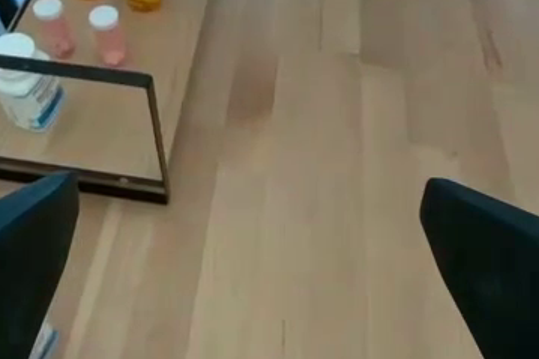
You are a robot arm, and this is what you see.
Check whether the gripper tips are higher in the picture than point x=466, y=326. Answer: yes
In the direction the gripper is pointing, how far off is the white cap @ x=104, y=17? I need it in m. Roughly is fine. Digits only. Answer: 0.35
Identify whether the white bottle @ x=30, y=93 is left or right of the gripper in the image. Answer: left
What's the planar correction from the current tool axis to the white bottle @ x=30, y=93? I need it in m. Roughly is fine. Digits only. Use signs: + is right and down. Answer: [-0.16, 0.07]
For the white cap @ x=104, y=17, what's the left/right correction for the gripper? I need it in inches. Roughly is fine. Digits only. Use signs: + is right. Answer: -4
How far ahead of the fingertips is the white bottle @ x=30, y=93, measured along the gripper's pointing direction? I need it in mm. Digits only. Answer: 291
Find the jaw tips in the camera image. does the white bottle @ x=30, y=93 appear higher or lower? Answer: higher
